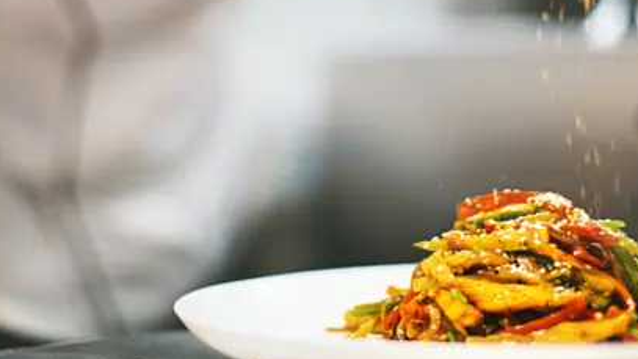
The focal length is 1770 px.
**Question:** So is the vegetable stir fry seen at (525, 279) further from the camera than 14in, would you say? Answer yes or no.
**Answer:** Yes.

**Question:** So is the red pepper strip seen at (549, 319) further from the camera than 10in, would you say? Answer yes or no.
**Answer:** Yes.

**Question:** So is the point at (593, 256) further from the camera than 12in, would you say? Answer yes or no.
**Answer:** Yes.

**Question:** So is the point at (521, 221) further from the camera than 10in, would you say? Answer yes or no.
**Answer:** Yes.

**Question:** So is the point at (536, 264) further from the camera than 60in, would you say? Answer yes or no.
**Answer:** No.

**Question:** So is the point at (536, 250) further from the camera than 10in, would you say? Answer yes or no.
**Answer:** Yes.

